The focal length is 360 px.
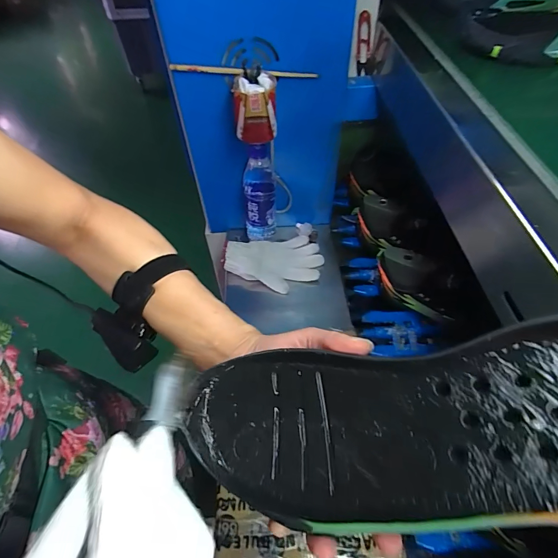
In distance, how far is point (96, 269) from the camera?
33.8cm

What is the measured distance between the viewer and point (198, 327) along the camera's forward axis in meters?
0.31

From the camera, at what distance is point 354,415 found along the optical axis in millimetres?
227

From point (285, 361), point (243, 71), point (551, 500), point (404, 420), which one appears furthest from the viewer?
point (243, 71)

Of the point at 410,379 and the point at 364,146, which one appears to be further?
the point at 364,146

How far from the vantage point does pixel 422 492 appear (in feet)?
0.62

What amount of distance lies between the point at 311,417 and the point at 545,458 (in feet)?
0.41

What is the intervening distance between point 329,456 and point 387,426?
4.3 centimetres

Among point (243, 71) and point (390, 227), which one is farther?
point (390, 227)

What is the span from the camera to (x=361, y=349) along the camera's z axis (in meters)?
0.23

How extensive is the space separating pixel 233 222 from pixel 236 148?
17.3 centimetres

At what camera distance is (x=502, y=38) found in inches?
16.75

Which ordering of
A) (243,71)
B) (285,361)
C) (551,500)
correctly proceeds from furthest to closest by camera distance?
1. (243,71)
2. (285,361)
3. (551,500)

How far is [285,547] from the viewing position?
46.0cm

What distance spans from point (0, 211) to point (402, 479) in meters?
0.32

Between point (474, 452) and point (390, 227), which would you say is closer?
point (474, 452)

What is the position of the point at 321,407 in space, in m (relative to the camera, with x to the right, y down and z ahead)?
(0.028, 0.086, 0.241)

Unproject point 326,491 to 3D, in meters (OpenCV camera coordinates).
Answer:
(0.028, 0.128, 0.219)

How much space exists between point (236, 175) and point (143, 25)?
2245mm

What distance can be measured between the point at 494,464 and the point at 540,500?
2.0 centimetres

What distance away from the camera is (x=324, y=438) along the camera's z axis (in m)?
0.23

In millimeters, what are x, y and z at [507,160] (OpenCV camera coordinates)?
(200, -105, 322)

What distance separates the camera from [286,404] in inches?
9.94
